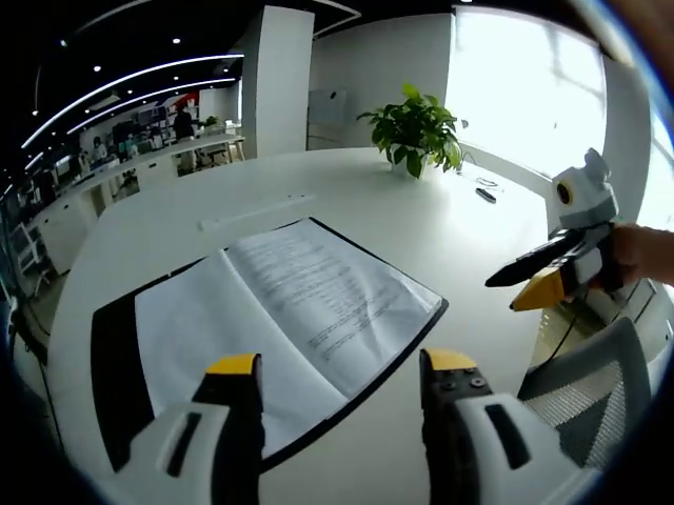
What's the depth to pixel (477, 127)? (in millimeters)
Approximately 1640 millimeters.
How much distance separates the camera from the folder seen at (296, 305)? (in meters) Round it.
0.26 meters from the camera.
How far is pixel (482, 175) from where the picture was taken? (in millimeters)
1167 millimeters from the camera.
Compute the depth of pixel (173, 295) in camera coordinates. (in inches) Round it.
10 inches or so.
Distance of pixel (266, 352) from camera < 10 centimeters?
No
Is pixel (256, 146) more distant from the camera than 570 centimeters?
No
